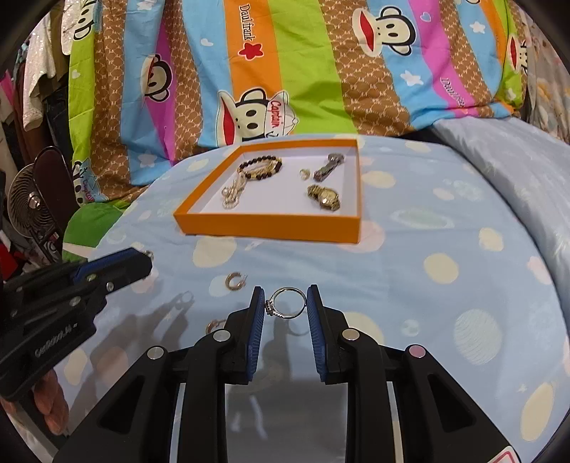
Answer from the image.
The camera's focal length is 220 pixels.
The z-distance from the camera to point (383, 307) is 14.9 cm.
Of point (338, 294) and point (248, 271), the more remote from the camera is point (248, 271).
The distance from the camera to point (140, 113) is 48.4 cm.
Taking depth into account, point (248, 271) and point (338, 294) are 8.4 cm apart.
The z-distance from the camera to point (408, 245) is 18.5 cm.
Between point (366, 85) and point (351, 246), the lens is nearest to point (351, 246).
